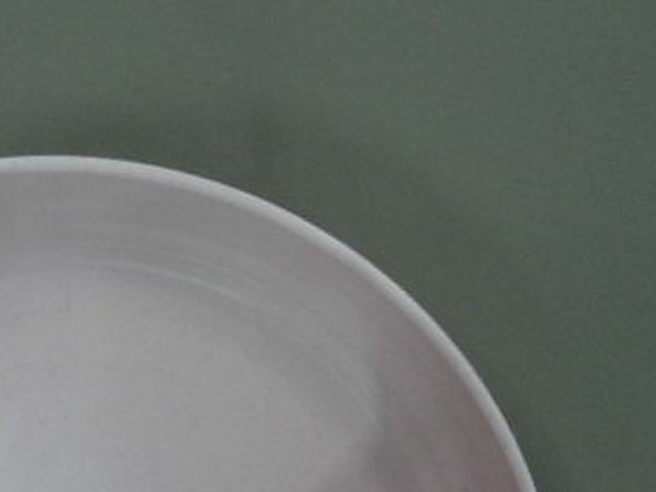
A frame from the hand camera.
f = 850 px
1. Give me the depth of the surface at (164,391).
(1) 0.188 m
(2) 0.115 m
(1) 0.188 m
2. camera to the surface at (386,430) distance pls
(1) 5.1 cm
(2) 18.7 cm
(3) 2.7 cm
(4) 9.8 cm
(2) 18.7 cm
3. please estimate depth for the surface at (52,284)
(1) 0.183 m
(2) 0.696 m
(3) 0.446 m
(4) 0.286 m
(1) 0.183 m
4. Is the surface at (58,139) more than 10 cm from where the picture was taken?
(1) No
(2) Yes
(2) Yes
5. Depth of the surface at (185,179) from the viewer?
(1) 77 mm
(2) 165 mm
(2) 165 mm
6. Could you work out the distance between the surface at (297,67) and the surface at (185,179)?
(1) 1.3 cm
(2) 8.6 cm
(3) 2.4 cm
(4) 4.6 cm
(4) 4.6 cm
